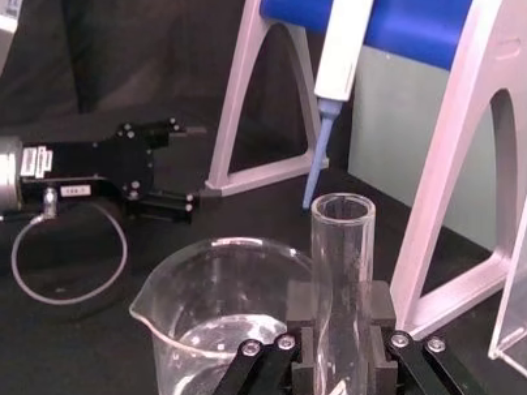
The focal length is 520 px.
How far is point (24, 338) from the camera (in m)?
0.39
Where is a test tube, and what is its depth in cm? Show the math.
Position in the image: (339, 316)
Edge pixels: (313, 297), (367, 297)
Apparent size = 367 - 313 = 54 px
True size ≈ 1.5 cm
Depth = focal length * true size / apparent size = 520 * 1.5 / 54 = 14.4 cm
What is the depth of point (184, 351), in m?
0.23
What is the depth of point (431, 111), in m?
0.91
